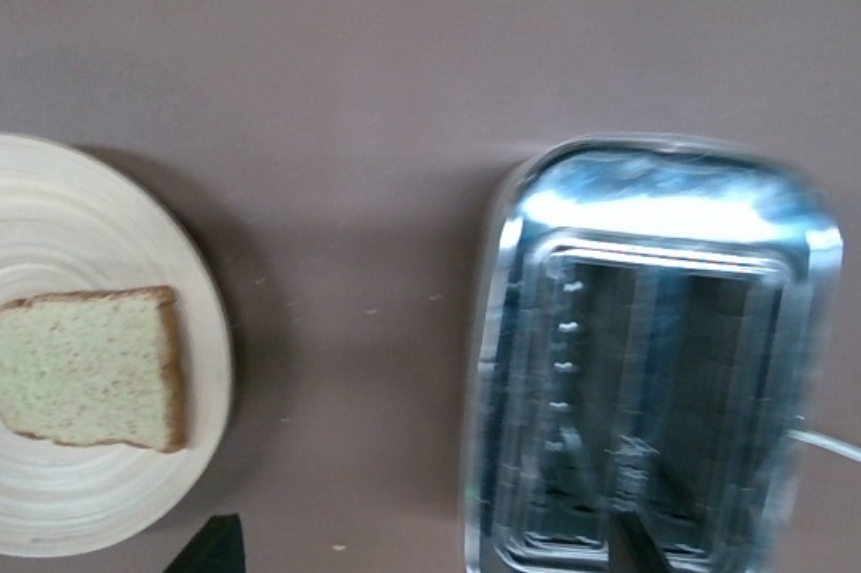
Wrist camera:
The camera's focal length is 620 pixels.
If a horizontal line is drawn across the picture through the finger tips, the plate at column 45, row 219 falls above it.
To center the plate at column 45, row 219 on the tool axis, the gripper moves 11.2 inches to the left and 3.3 inches up.
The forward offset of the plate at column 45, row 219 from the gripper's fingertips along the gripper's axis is 11.1 inches.
